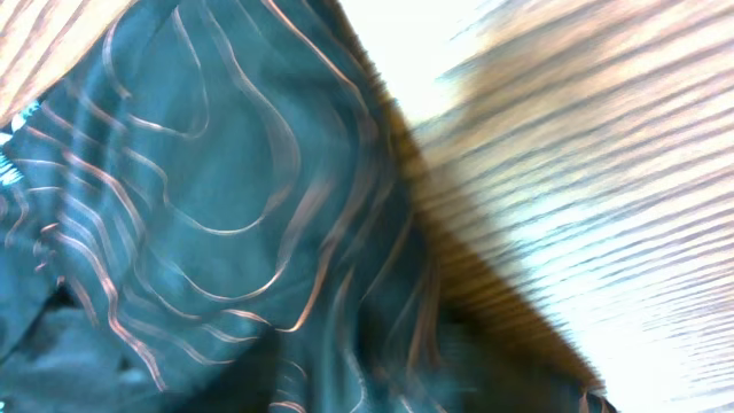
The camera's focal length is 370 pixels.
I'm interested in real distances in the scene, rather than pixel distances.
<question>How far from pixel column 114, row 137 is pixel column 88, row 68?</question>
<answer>27 mm</answer>
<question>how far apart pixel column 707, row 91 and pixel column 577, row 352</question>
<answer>105 mm</answer>
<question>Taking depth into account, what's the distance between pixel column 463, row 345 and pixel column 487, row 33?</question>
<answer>114 mm</answer>
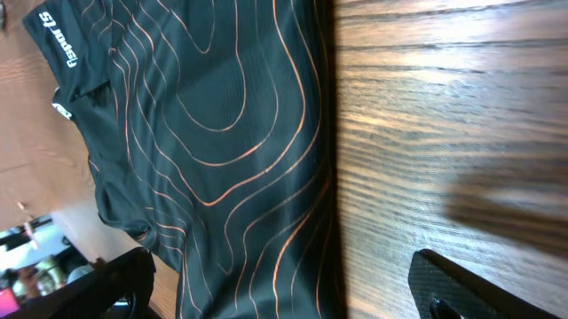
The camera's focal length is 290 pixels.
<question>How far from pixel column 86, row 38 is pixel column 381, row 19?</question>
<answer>262 mm</answer>
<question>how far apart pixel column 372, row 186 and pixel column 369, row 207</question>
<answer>11 mm</answer>
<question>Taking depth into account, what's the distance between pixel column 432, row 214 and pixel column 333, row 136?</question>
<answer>50 mm</answer>
